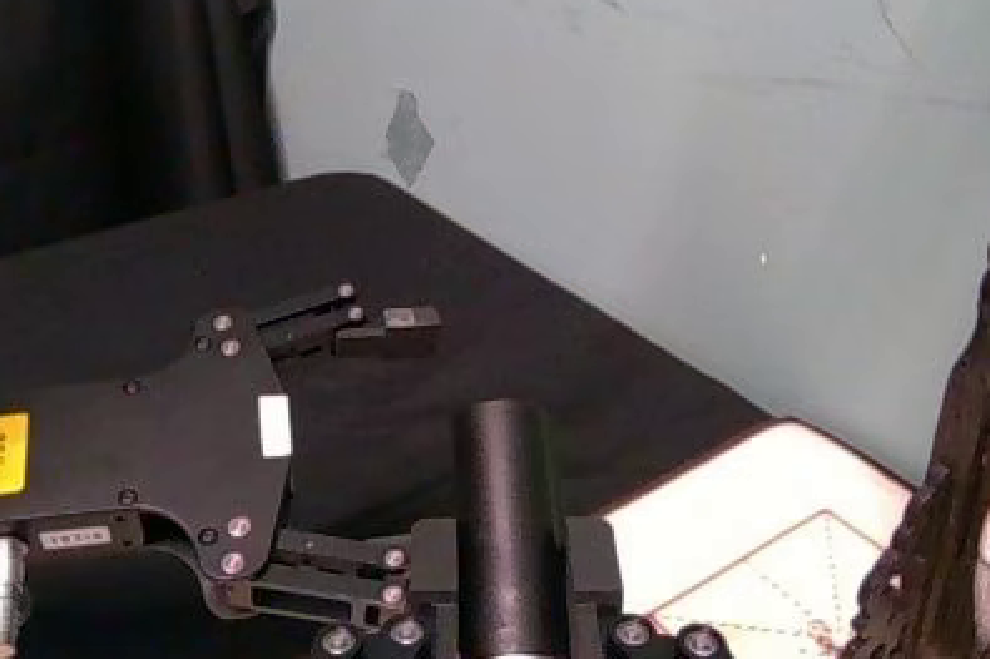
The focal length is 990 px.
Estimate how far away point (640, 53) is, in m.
0.519
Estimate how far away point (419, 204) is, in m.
0.719
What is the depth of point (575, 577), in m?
0.151
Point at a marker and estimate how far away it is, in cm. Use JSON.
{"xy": [512, 502], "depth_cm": 15.9}
